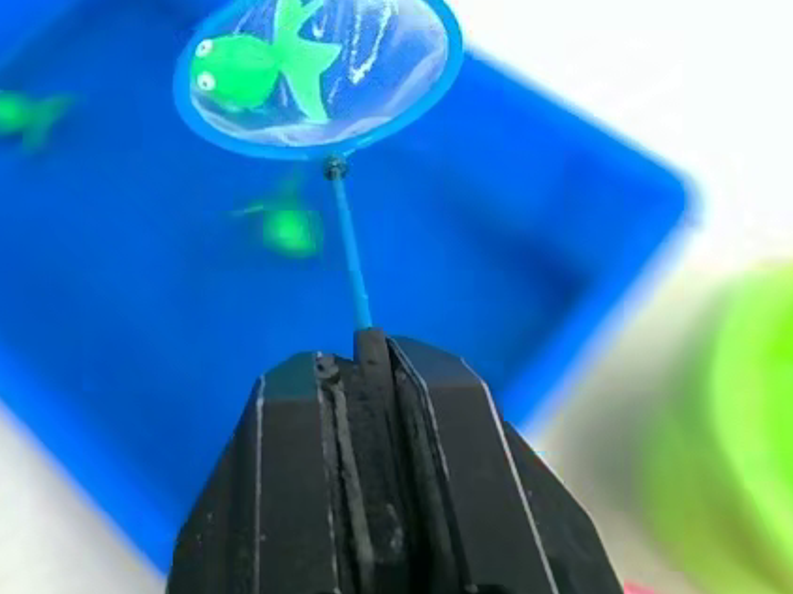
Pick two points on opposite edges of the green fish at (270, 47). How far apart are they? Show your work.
Real size ≈ 3.4 cm
Endpoints: (214, 38), (334, 58)
Size in pixels = √((334 - 214)² + (58 - 38)²) = 122 px
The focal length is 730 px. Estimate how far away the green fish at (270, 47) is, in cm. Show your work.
Depth = focal length × real size / size in pixels = 730 × 3.4 / 122 = 20.3 cm
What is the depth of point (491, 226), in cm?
27.8
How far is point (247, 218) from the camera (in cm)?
28.5
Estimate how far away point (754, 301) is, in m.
0.20
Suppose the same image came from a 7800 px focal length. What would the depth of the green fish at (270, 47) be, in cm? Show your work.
Depth = focal length × real size / size in pixels = 7800 × 3.4 / 122 = 217.4 cm
